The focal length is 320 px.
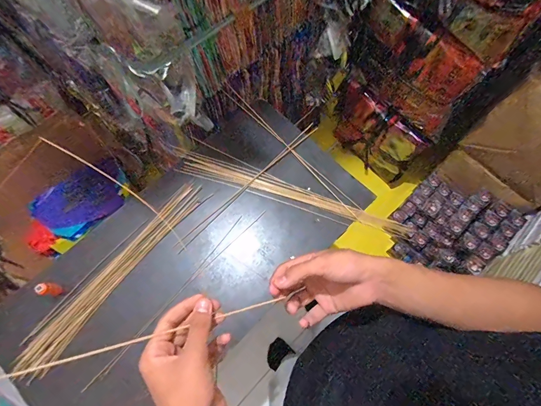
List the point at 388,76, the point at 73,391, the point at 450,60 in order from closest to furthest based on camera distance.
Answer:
the point at 73,391 → the point at 450,60 → the point at 388,76

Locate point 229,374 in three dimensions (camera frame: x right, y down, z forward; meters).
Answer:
(-0.114, 0.480, 0.883)

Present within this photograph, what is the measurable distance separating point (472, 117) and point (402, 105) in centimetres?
23.6

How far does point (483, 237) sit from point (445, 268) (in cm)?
18.5

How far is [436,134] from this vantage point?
118.5 cm

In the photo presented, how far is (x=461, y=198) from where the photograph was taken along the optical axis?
4.420 feet

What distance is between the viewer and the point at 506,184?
1200mm

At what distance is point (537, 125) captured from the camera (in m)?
0.953

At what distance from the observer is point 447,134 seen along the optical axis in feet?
3.817

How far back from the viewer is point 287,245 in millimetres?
717

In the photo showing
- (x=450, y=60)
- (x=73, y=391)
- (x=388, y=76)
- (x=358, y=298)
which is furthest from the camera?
(x=388, y=76)

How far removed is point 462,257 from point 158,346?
1.242 m

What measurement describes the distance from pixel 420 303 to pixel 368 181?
135.1 centimetres

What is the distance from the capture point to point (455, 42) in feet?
2.837

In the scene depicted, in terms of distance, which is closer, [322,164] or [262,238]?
[262,238]

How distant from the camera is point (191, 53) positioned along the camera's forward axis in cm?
75.0

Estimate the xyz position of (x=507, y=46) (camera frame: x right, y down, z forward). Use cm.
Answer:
(60.6, -39.8, 79.7)

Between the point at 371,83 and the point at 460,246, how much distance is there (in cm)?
72.7

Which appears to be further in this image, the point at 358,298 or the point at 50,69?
the point at 50,69

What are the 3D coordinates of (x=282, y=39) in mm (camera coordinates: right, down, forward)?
(35, -484, 951)

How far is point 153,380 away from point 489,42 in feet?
3.397

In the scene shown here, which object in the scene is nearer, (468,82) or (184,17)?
(184,17)

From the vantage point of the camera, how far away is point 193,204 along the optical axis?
738 mm
